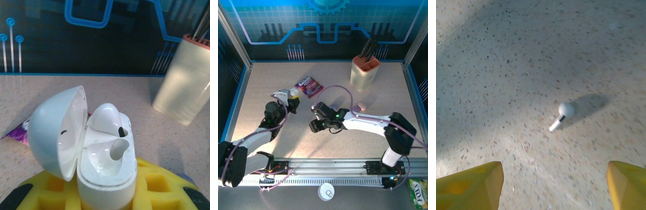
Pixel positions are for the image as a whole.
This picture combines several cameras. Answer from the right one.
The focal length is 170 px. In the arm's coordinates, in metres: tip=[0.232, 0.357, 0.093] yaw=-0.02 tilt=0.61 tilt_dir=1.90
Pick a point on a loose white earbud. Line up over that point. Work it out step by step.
Loose white earbud: pixel (562, 114)
Spot straight below the gripper: (572, 150)
Offset right in the image ≈ -0.008 m
Offset up in the image ≈ 0.034 m
Image right, in the arm's axes = (cos(yaw), sin(yaw)) = (cos(-0.02), sin(-0.02)) = (1.000, -0.020)
Image up, in the arm's axes = (-sin(yaw), cos(yaw)) = (0.020, 1.000)
Move = offset right * image right + offset up * image up = -0.008 * (1.000, -0.020) + 0.034 * (0.020, 1.000) = (-0.007, 0.034) m
New position = tip + move = (0.232, 0.357) + (-0.007, 0.034) = (0.225, 0.391) m
Length of the move = sqrt((-0.007)^2 + 0.034^2) = 0.035 m
Lined up already (within 0.02 m)? 0.035 >= 0.02, so no
